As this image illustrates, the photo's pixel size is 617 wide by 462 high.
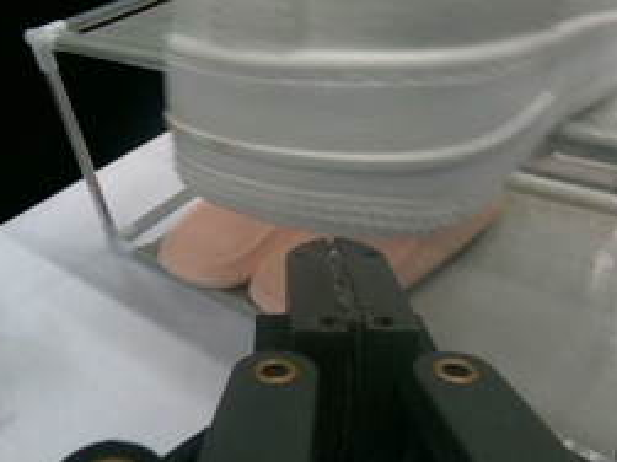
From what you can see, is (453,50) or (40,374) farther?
(40,374)

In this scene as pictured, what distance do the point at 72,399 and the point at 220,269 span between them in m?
0.133

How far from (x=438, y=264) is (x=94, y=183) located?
283 mm

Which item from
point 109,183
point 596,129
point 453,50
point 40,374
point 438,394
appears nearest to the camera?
point 438,394

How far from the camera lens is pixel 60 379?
362 millimetres

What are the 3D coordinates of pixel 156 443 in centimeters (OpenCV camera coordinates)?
(-9.3, 12.9, 31.5)

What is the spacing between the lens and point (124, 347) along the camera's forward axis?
379mm

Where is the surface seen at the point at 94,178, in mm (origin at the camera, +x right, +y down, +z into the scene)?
(-177, -44, 436)

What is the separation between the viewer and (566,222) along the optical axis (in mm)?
437

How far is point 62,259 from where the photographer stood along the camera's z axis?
47.2cm

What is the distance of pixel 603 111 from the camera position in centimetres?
20.3

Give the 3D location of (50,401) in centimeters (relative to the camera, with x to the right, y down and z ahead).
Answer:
(-17.4, 11.5, 34.7)

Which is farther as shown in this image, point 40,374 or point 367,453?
point 40,374

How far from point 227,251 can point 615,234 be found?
0.975 feet

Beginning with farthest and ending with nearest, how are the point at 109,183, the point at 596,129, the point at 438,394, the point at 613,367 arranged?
the point at 109,183
the point at 613,367
the point at 596,129
the point at 438,394

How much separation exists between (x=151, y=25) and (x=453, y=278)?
27.9 cm

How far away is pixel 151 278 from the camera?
0.436m

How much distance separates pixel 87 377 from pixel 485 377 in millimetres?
351

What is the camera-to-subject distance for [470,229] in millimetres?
415

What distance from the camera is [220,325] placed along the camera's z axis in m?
0.386

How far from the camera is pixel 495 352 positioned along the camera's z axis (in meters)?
0.343

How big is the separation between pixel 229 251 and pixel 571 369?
0.786 feet

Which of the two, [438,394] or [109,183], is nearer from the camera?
[438,394]
